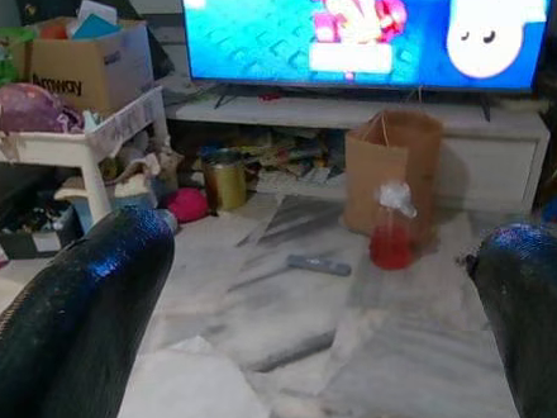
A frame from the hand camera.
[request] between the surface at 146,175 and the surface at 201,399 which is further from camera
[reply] the surface at 146,175
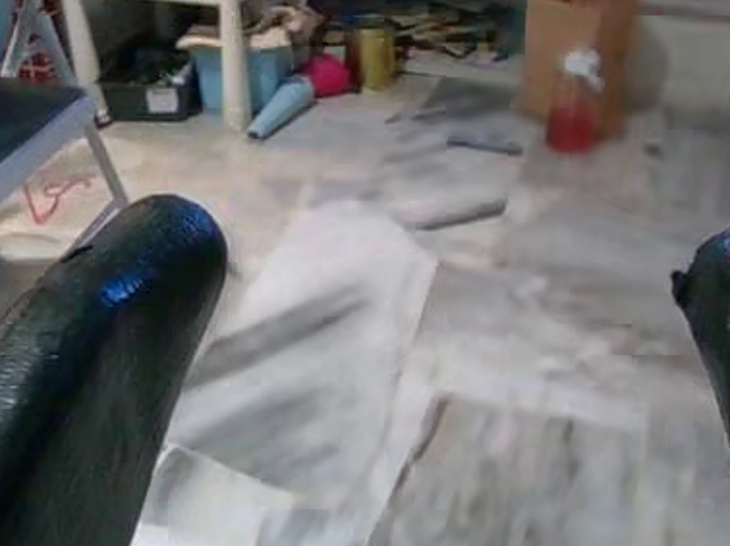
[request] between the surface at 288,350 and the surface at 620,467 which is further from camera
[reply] the surface at 288,350
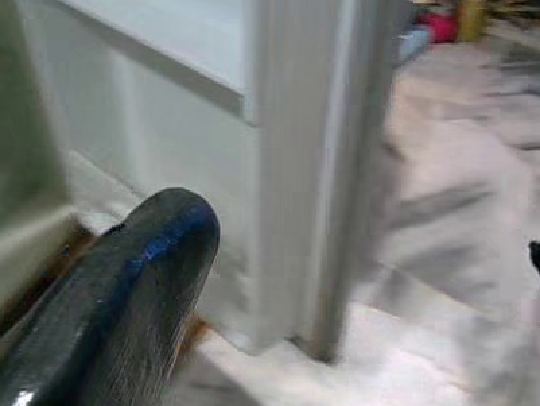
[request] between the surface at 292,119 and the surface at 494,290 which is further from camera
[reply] the surface at 494,290
